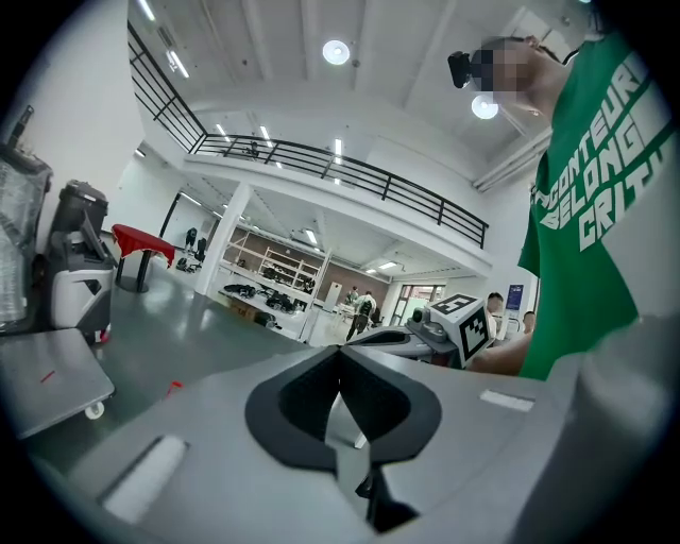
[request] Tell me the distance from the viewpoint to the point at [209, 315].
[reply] about 2076 mm
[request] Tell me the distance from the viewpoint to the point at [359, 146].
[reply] about 4896 mm
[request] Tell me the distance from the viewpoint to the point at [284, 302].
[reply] about 2882 mm
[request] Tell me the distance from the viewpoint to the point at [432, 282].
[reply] about 4912 mm
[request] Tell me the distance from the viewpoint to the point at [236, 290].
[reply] about 2654 mm
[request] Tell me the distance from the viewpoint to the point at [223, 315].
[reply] about 2343 mm
